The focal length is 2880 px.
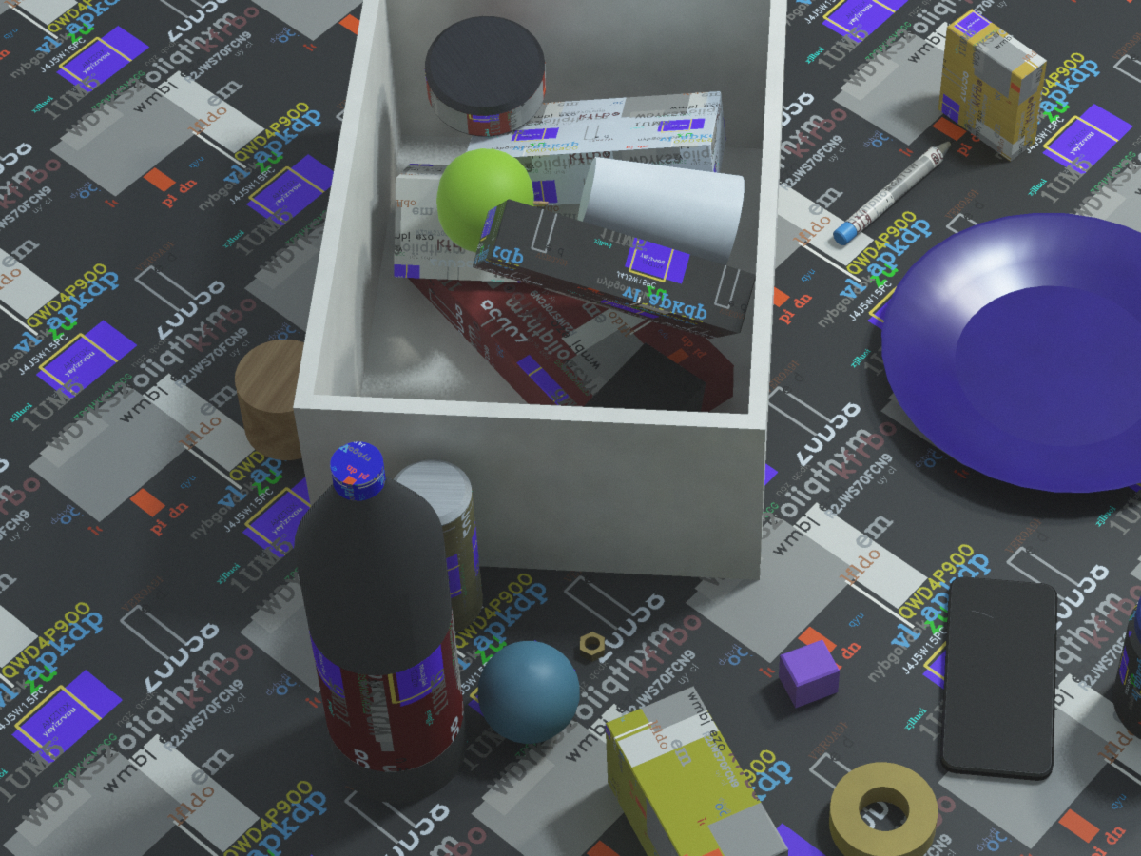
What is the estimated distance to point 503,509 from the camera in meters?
1.90

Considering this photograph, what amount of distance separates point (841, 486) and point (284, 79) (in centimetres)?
57.1

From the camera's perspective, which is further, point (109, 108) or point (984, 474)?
point (109, 108)

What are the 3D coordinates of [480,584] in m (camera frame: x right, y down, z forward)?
(-0.060, 0.104, 1.915)

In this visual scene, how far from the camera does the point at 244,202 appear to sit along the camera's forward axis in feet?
7.09

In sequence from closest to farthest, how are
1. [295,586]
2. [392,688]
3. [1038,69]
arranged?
[392,688] < [295,586] < [1038,69]

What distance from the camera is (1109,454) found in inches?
78.19

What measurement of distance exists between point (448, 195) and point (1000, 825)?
0.56 m

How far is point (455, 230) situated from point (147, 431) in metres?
0.27

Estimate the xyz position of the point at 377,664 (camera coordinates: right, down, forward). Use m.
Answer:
(-0.115, 0.141, 1.715)

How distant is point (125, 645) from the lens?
192.8 cm

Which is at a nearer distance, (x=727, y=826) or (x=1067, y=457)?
(x=727, y=826)

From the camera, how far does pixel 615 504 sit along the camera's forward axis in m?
1.89

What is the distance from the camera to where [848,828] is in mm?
1806

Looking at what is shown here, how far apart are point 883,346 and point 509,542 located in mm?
311

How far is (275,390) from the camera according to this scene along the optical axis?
1983 millimetres

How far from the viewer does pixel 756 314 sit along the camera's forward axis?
1.86 m
